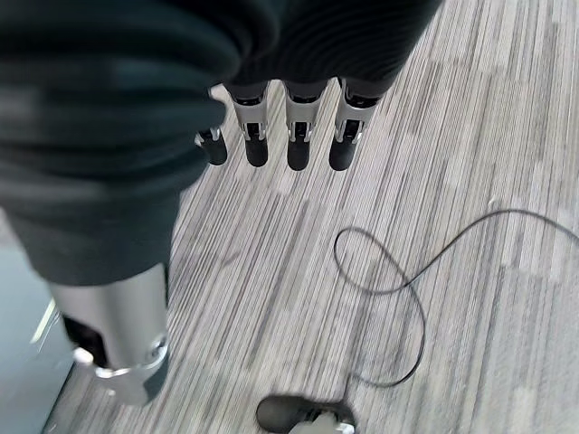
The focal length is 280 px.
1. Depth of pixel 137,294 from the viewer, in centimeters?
6.4 centimeters
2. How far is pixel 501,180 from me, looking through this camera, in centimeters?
62.6 centimeters
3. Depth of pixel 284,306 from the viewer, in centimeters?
59.1 centimeters
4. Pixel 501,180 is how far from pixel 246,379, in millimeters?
688 millimeters
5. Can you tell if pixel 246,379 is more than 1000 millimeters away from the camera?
no
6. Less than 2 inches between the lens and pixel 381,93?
no
